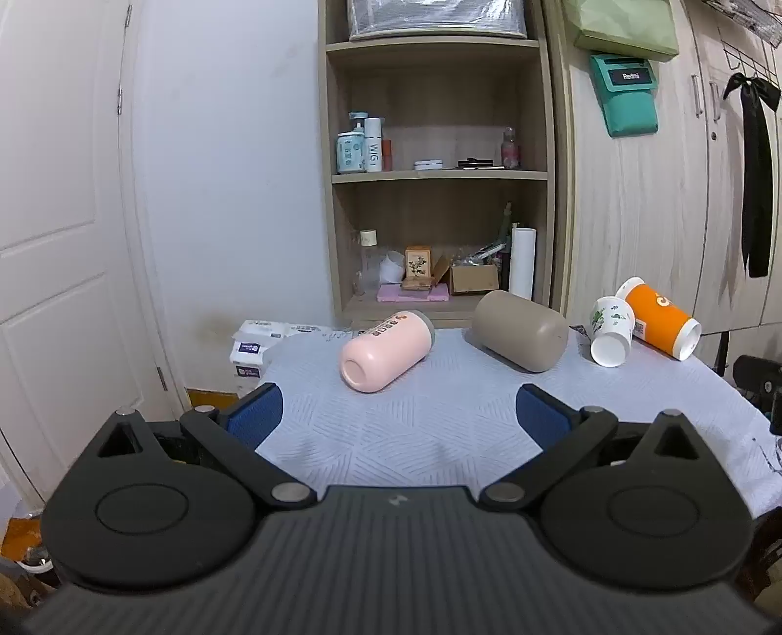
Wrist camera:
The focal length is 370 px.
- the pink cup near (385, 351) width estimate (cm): 6.2
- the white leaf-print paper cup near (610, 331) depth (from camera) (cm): 38.6
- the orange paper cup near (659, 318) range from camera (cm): 41.1
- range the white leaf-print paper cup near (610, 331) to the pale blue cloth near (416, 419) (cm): 25.7
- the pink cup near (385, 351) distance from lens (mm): 372
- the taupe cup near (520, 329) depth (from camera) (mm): 394
